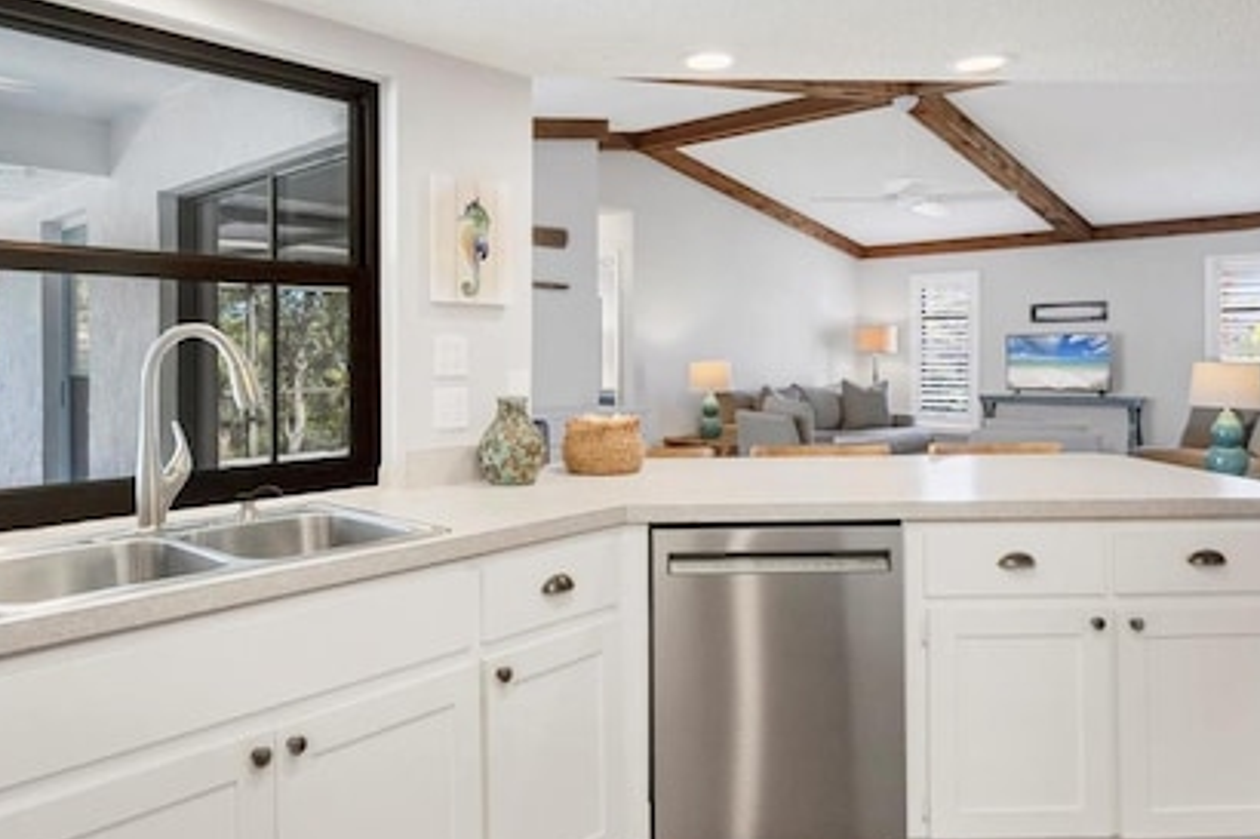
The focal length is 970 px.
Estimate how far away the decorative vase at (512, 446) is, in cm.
260.9
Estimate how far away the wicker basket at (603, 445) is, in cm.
279.3
